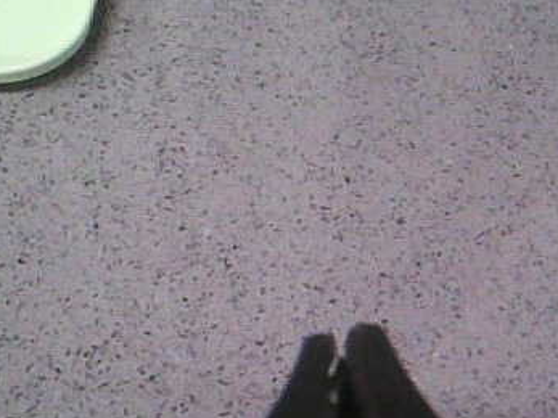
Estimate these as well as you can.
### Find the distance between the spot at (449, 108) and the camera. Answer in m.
Close to 0.330 m.

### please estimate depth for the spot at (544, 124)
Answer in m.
Roughly 0.330 m.

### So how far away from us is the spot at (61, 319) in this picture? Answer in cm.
Roughly 27.3 cm.

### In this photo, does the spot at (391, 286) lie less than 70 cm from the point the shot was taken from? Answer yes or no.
Yes.

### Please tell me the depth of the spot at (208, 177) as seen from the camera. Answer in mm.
The spot at (208, 177) sits about 304 mm away.

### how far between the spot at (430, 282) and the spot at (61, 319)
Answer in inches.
About 5.1 in, straight-line.

